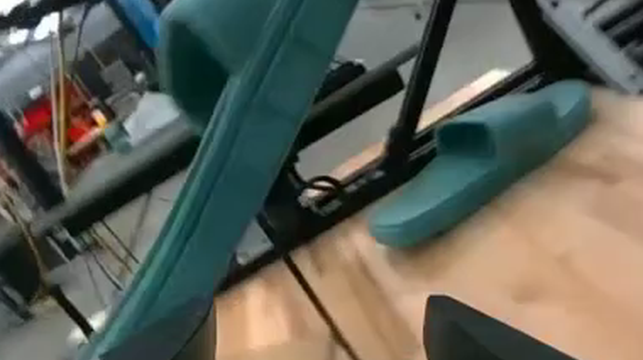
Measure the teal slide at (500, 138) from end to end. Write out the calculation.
True span ~ 26.2 cm
Edges: (371, 231), (580, 81)
Apparent span = sqrt((580 - 371)**2 + (231 - 81)**2) = 257 px
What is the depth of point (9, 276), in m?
4.01
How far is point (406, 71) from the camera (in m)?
0.92
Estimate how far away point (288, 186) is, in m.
0.67
